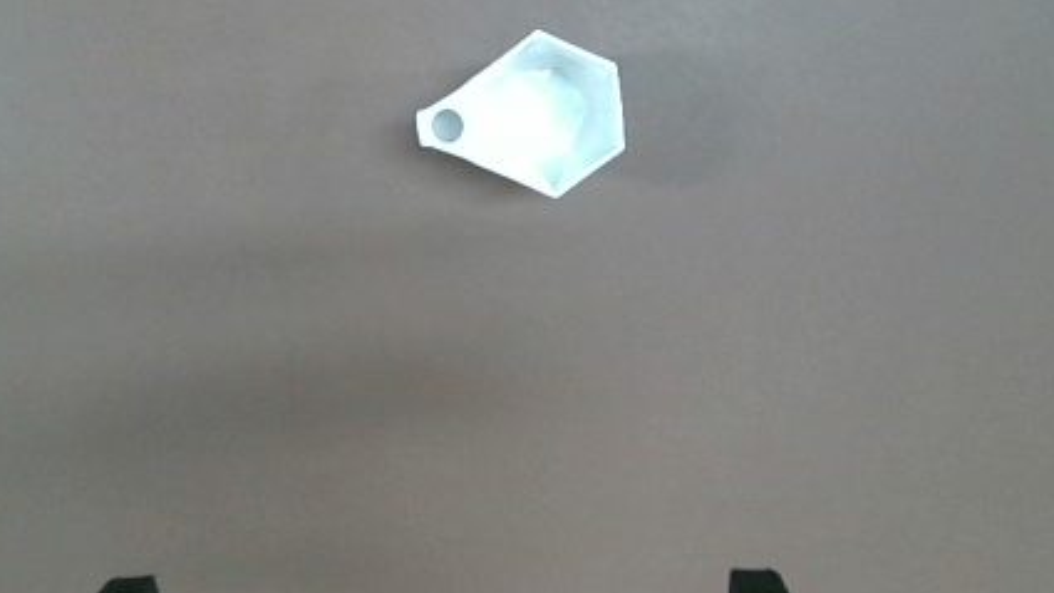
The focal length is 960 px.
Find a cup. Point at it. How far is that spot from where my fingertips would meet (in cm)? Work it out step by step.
Where the fingertips would meet: pixel (446, 589), depth ~ 16.4 cm
Cup: pixel (529, 115), depth ~ 58.6 cm
Ahead = object depth - fingertip depth = 58.6 - 16.4 = 42.2 cm
Right of the fingertips ~ 2.3 cm
Down from the fingertips ~ -13.5 cm
Straight-line distance = sqrt(ahead**2 + right**2 + down**2) = sqrt(42.2**2 + 2.3**2 + (-13.5)**2) = 44.4 cm
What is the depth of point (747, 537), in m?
0.640
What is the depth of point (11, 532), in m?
0.650
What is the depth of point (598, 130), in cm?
57.4
